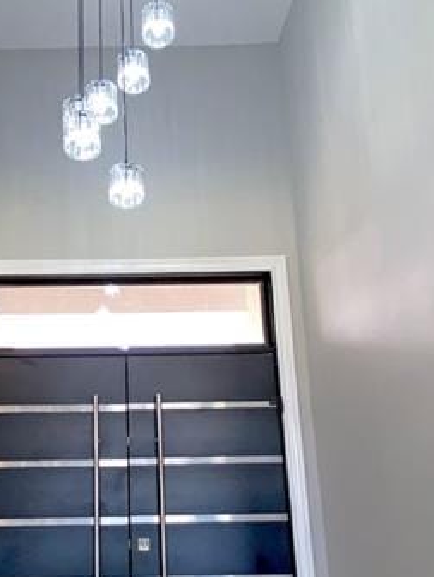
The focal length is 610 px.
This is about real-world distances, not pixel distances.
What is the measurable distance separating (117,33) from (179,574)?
2972 mm

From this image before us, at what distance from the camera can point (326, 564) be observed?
2.89 metres

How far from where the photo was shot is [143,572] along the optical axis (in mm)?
2807

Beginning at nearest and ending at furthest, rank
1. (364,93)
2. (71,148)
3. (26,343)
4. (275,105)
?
(71,148), (364,93), (26,343), (275,105)

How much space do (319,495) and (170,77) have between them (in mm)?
2505

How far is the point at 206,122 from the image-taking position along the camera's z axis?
12.1ft

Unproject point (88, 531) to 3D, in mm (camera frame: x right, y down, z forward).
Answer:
(-638, 1214, 2835)

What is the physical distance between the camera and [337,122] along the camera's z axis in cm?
293

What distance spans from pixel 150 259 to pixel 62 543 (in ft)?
5.11

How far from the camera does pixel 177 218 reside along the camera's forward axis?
3.44 m

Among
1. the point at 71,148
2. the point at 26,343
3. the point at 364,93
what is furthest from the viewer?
the point at 26,343

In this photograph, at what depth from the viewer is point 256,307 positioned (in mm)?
3454

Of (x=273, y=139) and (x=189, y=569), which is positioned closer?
(x=189, y=569)

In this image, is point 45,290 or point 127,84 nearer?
point 127,84

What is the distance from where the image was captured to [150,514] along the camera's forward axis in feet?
9.54

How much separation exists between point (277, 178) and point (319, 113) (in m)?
0.54

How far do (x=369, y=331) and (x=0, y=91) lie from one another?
2530 mm

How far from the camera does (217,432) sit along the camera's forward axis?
10.2 feet

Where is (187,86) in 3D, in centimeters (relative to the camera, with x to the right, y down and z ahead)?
(-20, -116, 376)

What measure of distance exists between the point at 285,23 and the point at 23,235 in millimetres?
1912

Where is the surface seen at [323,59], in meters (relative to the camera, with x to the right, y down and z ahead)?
(0.47, -1.05, 3.12)

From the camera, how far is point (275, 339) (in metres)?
3.33

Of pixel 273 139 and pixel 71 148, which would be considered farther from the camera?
pixel 273 139
